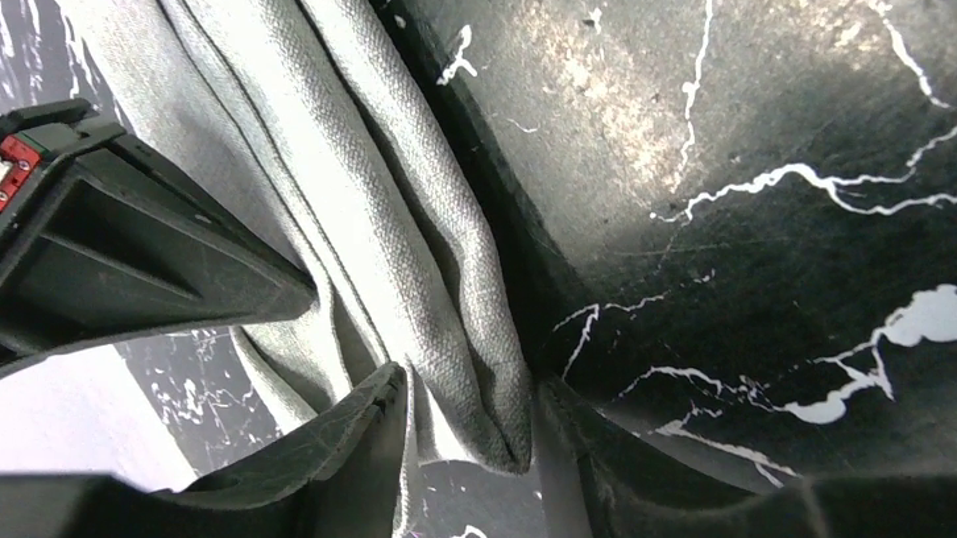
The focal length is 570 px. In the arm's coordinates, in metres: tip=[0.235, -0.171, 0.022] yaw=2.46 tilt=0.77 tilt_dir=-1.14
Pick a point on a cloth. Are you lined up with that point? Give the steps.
Cloth: pixel (248, 58)
Where the gripper would land, going straight down: (468, 375)
Error right in the image ≈ -0.071 m
Error up in the image ≈ 0.071 m
Image right, in the arm's axes = (cos(yaw), sin(yaw)) = (cos(2.46), sin(2.46)) = (-0.777, 0.630)
Image up, in the arm's axes = (-sin(yaw), cos(yaw)) = (-0.630, -0.777)
Move = error right × image right + error up × image up = -0.071 × (-0.777, 0.630) + 0.071 × (-0.630, -0.777) = (0.010, -0.100) m
Target = tip + move = (0.235, -0.171) + (0.010, -0.100) = (0.245, -0.271) m
Distance to move = √(0.010² + (-0.100)²) = 0.100 m
Lined up (within 0.02 m)? 0.100 ≥ 0.02, so no
